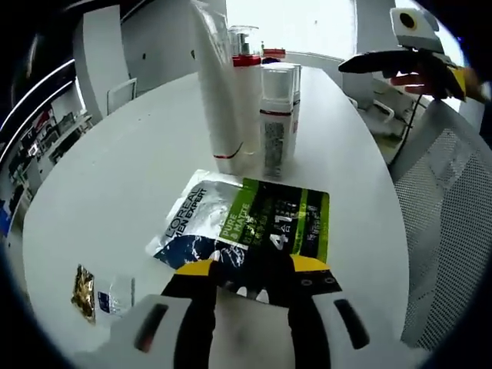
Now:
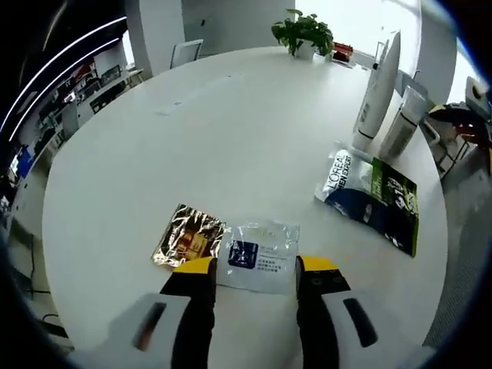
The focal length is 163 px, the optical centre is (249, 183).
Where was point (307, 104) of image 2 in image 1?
[189, 134]
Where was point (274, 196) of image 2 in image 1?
[123, 251]
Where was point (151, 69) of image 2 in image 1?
[100, 113]
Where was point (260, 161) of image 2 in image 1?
[121, 218]
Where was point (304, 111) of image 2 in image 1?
[180, 145]
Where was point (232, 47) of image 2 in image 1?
[173, 76]
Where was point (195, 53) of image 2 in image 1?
[131, 92]
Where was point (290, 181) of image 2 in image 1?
[137, 235]
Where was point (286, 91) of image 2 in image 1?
[177, 123]
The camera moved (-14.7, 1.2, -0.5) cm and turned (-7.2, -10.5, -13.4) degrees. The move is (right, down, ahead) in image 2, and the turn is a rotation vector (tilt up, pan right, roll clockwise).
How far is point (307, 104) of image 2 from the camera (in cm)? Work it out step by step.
Match in image 1: (189, 134)
Lens distortion: too large to triangulate
Estimated depth ≈ 27.9 cm
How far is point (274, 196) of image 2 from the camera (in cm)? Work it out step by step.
Match in image 1: (123, 251)
Lens distortion: too large to triangulate
Estimated depth ≈ 16.0 cm
